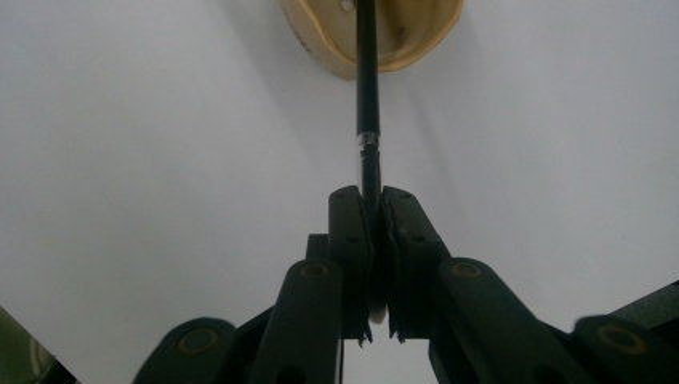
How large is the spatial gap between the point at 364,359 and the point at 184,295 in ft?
0.50

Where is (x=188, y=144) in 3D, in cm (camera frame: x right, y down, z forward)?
(-9.5, -3.0, 21.9)

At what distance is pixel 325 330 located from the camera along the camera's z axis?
55 millimetres

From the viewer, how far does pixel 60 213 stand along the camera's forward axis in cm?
22.2

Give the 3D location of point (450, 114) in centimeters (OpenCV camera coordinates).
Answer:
(7.5, -5.2, 23.3)

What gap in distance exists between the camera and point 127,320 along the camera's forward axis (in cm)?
25.1

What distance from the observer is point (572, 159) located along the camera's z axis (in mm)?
254

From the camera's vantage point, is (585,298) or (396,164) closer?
(396,164)

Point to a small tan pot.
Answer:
(415, 31)

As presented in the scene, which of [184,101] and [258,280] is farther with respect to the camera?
[258,280]

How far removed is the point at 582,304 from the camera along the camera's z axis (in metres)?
0.30

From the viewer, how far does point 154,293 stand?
247 millimetres

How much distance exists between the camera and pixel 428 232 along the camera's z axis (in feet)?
0.26

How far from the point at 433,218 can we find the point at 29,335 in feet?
0.98

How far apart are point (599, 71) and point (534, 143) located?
0.208 feet

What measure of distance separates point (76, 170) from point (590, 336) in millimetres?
262

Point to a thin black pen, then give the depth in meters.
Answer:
[367,96], 0.106 meters

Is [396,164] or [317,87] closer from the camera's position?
[317,87]

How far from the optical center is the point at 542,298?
292 mm
